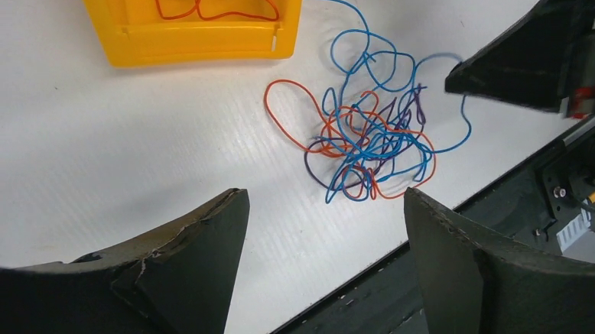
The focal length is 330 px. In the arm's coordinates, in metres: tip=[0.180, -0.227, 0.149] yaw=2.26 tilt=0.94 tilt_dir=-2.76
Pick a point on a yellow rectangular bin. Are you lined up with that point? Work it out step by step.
Yellow rectangular bin: at (174, 14)
Spot straight below the gripper: (266, 177)
Offset right in the picture ≈ -0.068 m
Offset up in the picture ≈ 0.120 m
Picture right, in the arm's axes = (cos(yaw), sin(yaw)) = (cos(2.26), sin(2.26)) = (-0.636, 0.772)
Picture up, in the arm's axes = (-sin(yaw), cos(yaw)) = (-0.772, -0.636)
Move = offset right × picture right + offset up × picture up = -0.068 × (-0.636, 0.772) + 0.120 × (-0.772, -0.636) = (-0.049, -0.129) m
Target = tip + move = (0.180, -0.227) + (-0.049, -0.129) = (0.131, -0.356) m
Distance to move = √((-0.049)² + (-0.129)²) = 0.138 m
Lined up (within 0.02 m)? 0.138 ≥ 0.02, so no
